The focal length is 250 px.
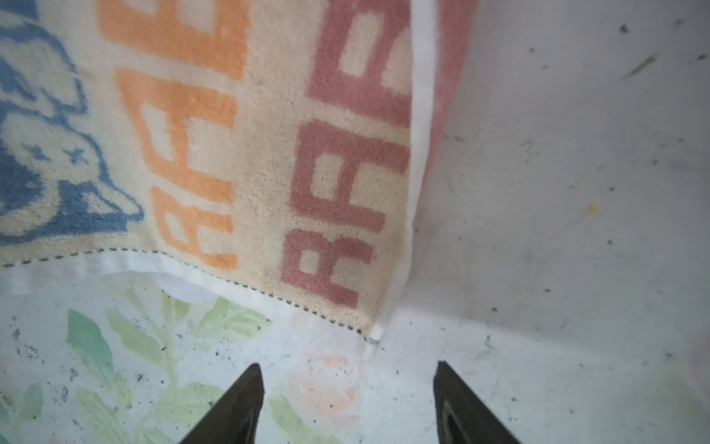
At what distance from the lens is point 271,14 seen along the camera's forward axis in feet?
0.238

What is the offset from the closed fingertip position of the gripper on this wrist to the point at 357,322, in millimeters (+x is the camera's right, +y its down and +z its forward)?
(5, -8, 34)

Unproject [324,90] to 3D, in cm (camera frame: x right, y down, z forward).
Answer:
(-0.8, -4.5, 8.3)

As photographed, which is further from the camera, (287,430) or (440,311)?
(287,430)

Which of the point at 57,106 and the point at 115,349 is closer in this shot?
the point at 57,106

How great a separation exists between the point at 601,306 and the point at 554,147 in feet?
0.219

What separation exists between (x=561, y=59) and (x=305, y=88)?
99mm

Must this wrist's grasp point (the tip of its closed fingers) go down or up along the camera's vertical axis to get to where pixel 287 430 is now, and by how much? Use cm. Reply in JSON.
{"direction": "down", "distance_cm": 5.8}

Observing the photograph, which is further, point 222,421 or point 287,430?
point 287,430

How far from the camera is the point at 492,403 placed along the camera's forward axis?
4.82 inches

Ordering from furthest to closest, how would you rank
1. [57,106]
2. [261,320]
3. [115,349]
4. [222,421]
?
[115,349] → [261,320] → [57,106] → [222,421]

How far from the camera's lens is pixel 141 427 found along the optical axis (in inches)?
6.64

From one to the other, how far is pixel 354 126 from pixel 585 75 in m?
0.091

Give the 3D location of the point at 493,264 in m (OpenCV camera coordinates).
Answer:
(0.065, 0.013, 0.112)

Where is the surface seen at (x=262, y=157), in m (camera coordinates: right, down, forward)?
(-0.033, -0.028, 0.095)

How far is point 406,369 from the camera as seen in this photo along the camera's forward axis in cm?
12.8

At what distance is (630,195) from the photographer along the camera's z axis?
99 mm

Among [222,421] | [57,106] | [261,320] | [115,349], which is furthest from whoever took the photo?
[115,349]

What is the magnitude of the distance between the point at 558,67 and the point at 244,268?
0.159 meters

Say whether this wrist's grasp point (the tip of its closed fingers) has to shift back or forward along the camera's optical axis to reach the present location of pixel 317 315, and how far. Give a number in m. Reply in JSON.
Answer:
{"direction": "forward", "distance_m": 0.037}

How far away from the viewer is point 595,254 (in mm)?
105

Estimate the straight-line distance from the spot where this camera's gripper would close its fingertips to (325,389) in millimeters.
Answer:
54

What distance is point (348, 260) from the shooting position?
0.121 meters

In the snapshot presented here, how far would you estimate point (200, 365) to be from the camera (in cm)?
15.1

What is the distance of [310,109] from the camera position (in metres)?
0.086

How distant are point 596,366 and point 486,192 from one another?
0.089m

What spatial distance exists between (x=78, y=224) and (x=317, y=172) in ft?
0.411
